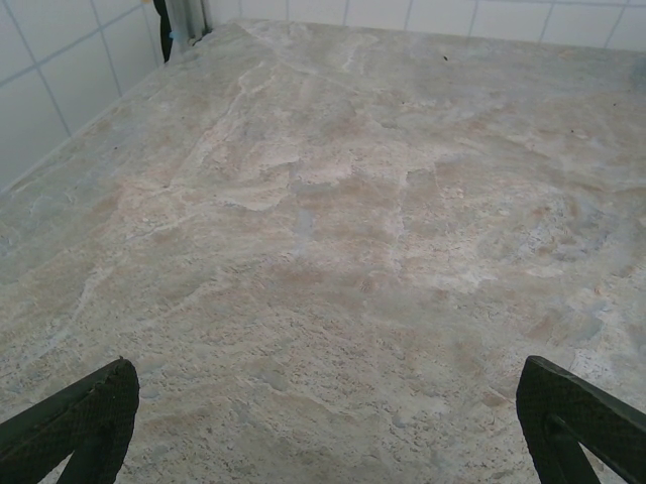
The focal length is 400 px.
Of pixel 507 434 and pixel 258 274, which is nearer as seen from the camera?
pixel 507 434

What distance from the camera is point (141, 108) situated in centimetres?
30.7

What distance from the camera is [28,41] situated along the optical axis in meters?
0.297

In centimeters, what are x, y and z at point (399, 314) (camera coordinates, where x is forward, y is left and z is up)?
(17.4, -3.4, -3.1)

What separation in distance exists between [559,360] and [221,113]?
269 millimetres

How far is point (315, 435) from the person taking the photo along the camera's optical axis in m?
0.136

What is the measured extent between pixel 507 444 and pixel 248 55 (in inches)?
15.14

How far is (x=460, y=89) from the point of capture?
34.1 cm

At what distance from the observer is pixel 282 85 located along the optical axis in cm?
34.2

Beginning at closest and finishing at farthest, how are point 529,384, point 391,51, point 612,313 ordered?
point 529,384
point 612,313
point 391,51

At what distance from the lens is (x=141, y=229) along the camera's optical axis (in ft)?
0.687

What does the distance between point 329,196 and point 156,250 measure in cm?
9.9

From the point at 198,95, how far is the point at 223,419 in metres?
0.270

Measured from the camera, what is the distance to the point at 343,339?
16.4 cm

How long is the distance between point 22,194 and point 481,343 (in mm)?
261

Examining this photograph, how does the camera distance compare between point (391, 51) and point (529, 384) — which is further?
point (391, 51)

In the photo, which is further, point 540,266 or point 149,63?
point 149,63

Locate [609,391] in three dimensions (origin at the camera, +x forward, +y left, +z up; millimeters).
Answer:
(149, -109, -56)

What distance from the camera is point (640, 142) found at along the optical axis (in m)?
0.281

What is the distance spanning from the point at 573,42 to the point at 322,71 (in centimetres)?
30.4

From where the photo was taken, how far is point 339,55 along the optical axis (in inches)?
15.43

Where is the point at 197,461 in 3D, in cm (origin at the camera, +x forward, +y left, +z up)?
(13.0, 4.1, -7.2)

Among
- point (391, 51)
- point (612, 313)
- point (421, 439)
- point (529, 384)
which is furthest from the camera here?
point (391, 51)
